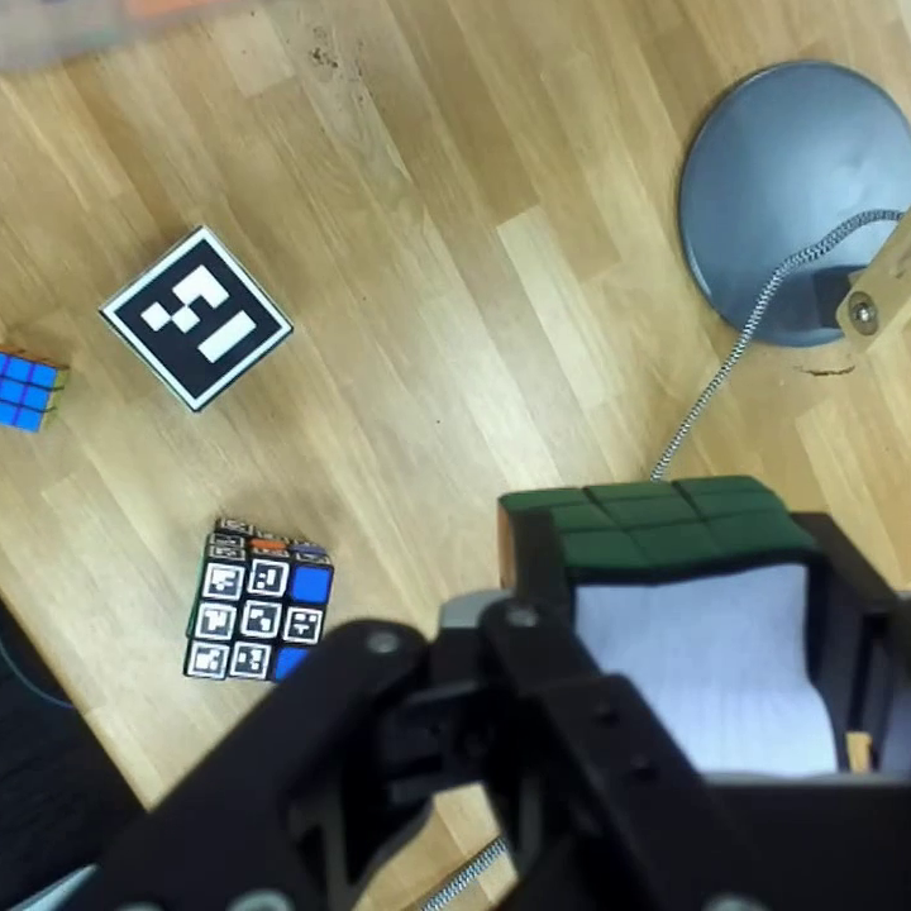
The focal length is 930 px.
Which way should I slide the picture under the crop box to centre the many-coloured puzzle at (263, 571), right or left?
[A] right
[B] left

[A]

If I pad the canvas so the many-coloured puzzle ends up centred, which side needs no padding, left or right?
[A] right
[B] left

[A]

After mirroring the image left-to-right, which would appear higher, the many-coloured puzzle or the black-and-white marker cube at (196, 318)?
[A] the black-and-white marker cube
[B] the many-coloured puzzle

[A]

